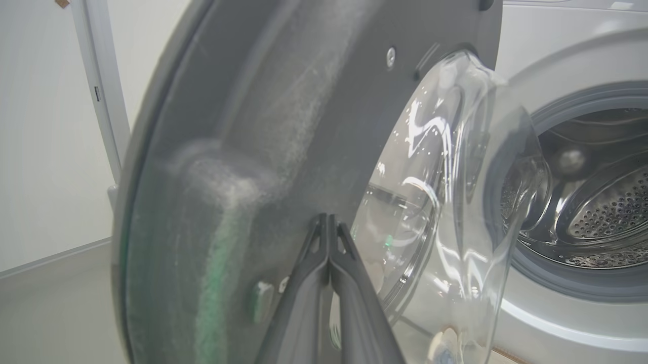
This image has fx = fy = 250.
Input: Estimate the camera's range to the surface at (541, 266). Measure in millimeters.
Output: Close to 388 mm.
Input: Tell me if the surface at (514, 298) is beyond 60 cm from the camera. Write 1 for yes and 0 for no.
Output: 0
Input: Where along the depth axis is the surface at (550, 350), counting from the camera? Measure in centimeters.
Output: 38.0 cm, roughly.
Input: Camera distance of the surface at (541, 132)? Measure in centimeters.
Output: The depth is 34.3 cm.
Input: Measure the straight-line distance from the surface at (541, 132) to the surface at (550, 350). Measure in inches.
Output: approx 14.0 in
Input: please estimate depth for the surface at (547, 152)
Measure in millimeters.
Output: It's about 356 mm away.
